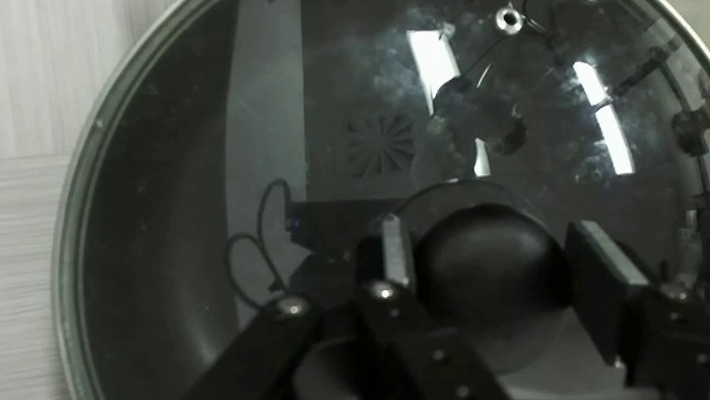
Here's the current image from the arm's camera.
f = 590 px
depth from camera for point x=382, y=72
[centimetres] approximately 19.9 cm
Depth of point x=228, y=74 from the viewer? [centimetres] approximately 20.6 cm
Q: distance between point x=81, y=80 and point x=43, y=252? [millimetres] approximately 88 mm
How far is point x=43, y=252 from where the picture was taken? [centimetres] approximately 30.3 cm
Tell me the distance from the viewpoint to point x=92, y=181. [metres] approximately 0.201 m
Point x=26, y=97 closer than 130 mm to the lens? nope
